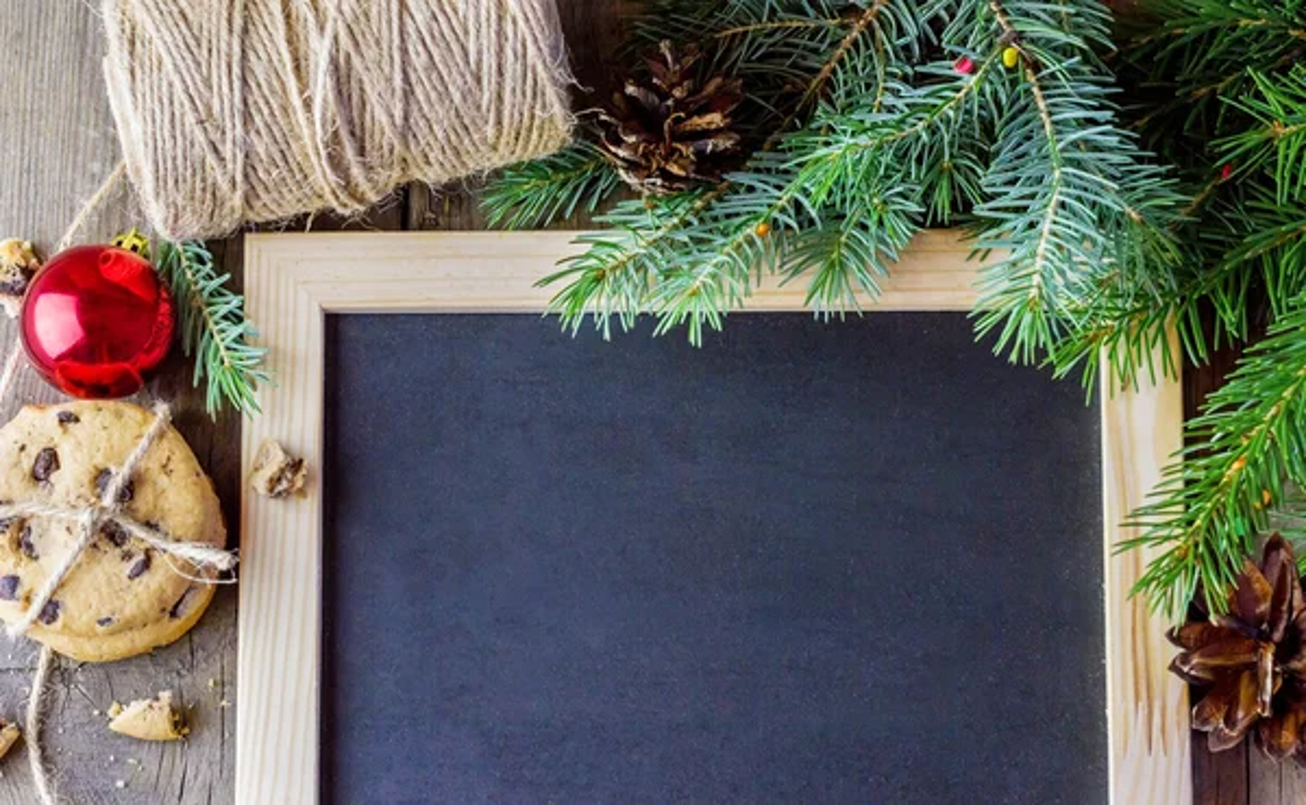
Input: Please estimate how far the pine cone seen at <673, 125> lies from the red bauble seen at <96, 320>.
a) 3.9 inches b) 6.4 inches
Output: b) 6.4 inches
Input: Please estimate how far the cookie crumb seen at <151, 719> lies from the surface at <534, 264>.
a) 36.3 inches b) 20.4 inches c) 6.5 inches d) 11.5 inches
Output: c) 6.5 inches
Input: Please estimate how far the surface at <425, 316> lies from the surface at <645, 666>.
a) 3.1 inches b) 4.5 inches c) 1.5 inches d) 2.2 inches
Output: b) 4.5 inches
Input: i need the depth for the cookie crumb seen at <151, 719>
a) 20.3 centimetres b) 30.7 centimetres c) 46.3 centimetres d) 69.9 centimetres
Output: c) 46.3 centimetres
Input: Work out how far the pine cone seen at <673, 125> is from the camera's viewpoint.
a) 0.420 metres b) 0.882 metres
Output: a) 0.420 metres
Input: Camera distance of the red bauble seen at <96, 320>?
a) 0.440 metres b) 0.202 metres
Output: a) 0.440 metres
